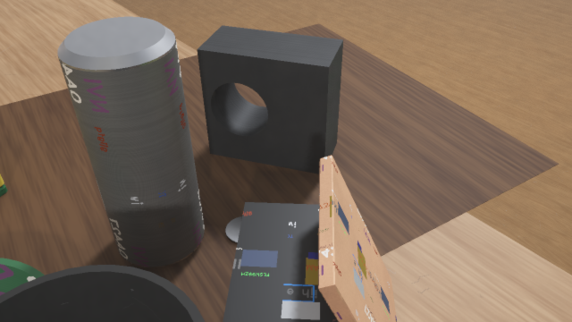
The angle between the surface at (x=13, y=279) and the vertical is 40 deg.
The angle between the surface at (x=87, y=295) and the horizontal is 82 deg.
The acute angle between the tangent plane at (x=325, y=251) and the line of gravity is 67 deg.
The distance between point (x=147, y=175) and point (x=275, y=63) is 11.6 centimeters.
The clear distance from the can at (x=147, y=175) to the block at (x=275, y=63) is 6.4 centimeters.
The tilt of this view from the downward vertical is 52 deg.
